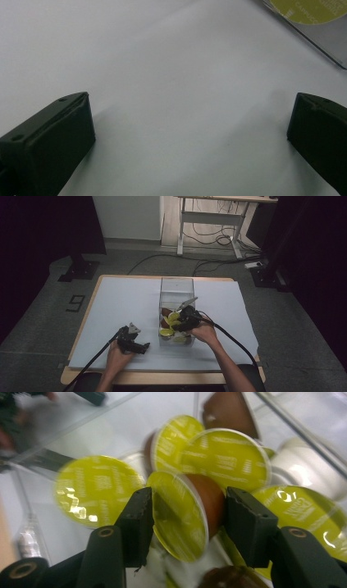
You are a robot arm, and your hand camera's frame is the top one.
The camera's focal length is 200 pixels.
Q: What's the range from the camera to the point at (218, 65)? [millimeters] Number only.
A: 113
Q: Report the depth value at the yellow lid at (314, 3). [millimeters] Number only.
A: 100
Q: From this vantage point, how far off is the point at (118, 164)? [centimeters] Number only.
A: 9
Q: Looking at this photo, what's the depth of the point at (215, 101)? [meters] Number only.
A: 0.10
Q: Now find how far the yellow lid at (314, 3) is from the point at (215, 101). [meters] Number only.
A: 0.07
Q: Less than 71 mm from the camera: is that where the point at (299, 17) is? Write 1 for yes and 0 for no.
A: 0
